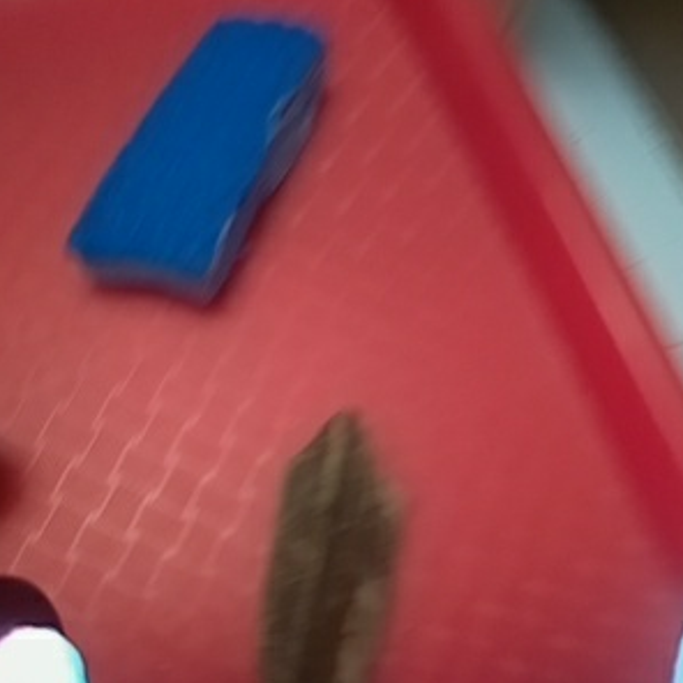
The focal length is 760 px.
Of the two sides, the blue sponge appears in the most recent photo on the left.
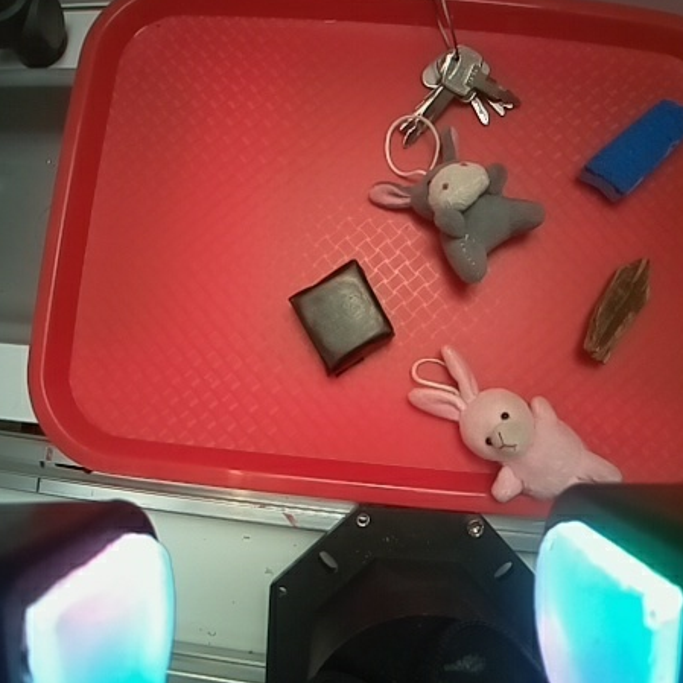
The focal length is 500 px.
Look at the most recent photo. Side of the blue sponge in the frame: right.
